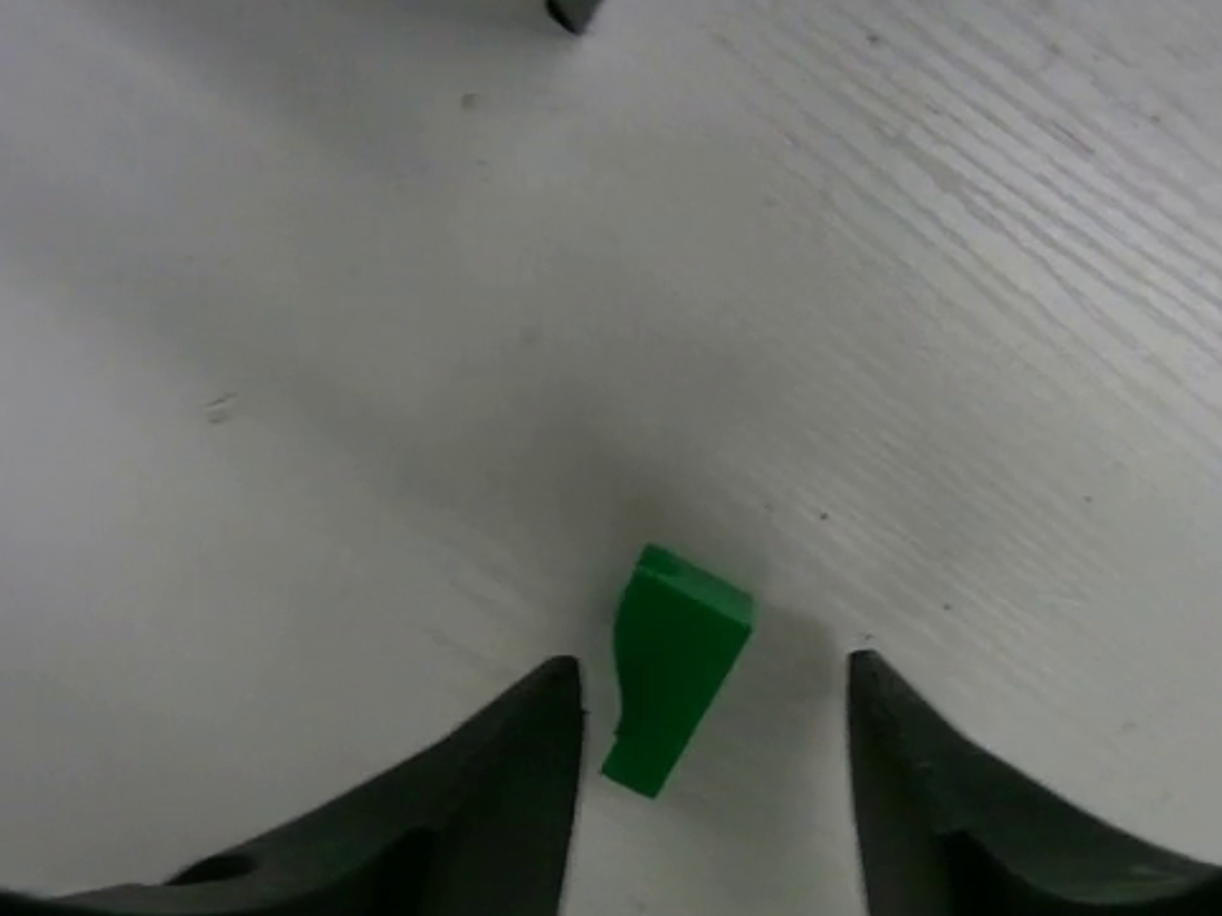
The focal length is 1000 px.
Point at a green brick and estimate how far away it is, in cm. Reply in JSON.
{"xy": [684, 626], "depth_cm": 14.4}
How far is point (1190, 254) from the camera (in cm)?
14.5
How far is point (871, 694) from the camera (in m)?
0.13
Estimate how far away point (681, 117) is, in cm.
14.1
